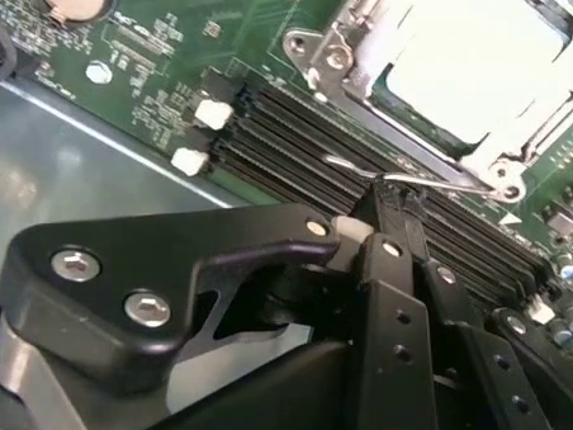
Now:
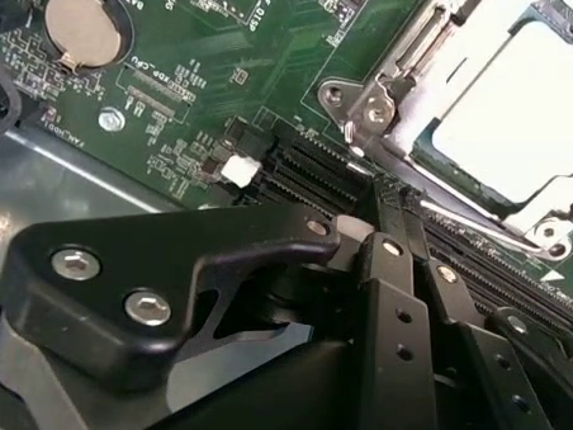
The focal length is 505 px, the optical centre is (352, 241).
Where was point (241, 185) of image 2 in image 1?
[215, 128]
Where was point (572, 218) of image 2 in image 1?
[522, 160]
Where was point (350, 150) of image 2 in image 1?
[314, 96]
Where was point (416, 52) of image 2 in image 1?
[368, 1]
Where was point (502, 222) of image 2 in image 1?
[458, 164]
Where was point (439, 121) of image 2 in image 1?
[392, 65]
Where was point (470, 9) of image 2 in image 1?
out of view
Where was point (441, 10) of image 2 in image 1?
out of view
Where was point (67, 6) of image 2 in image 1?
out of view
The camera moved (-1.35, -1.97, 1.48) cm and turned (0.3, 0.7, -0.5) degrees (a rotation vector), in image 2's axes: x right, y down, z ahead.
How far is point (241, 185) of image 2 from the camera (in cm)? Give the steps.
Match in image 1: (215, 128)
Lens distortion: small
Without the rotation = (215, 128) rotated by (-0.3, -0.7, 0.5) degrees = (210, 129)
Shift in y = 129 - 185 = -56 px
Pixels from centre = 129 - 241 = -112 px
Depth = (focal length × move down - pixels from centre × move ahead) / shift = (505 × (-1.97) - (-112) × 1.48) / (-56) = (-994.85 - (-165.76)) / (-56) = -829.09 / (-56) = 14.8 cm
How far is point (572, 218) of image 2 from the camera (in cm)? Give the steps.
Match in image 1: (522, 160)
Lens distortion: small
Without the rotation = (522, 160) rotated by (-0.3, -0.7, 0.5) degrees = (516, 164)
Shift in x = 516 - 572 = -56 px
Pixels from centre = 516 - 352 = 164 px
Depth = (focal length × move right - pixels from centre × move ahead) / shift = (505 × (-1.35) - 164 × 1.48) / (-56) = (-681.75 - 242.72) / (-56) = -924.47 / (-56) = 16.5 cm
